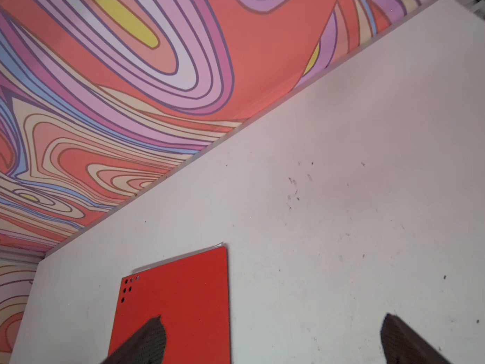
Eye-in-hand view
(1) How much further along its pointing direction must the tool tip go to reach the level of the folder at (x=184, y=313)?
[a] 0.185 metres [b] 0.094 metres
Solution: a
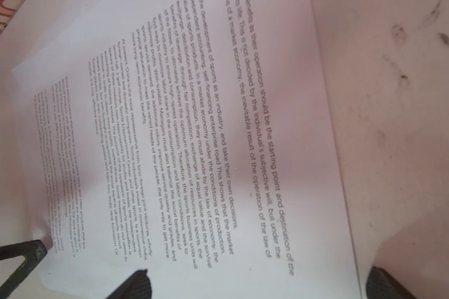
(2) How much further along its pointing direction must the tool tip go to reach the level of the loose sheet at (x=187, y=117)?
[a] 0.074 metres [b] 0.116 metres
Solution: a
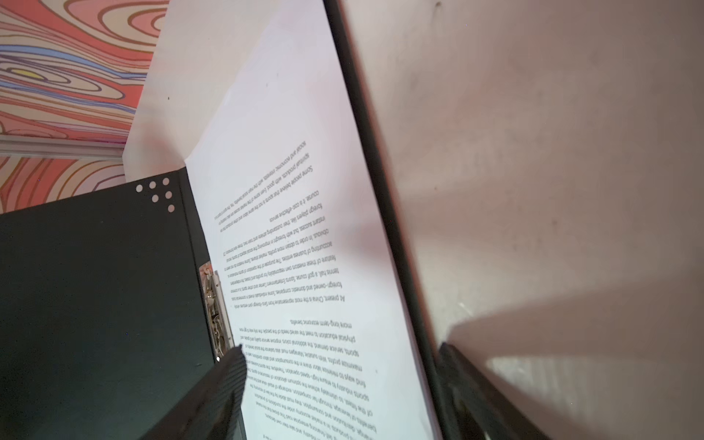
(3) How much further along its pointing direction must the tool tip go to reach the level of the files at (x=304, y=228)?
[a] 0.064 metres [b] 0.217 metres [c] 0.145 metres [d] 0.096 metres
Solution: a
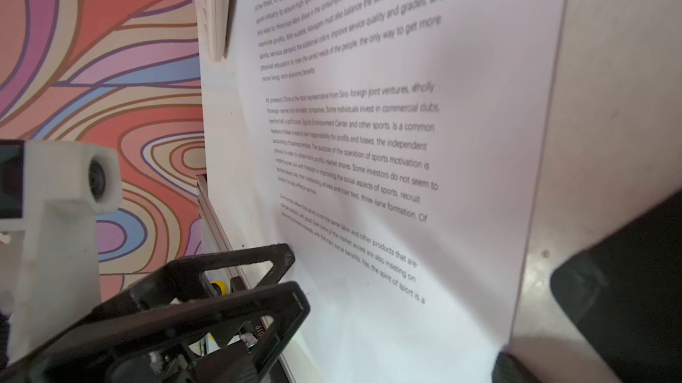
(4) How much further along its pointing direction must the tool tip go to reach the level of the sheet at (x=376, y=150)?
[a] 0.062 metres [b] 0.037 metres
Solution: a
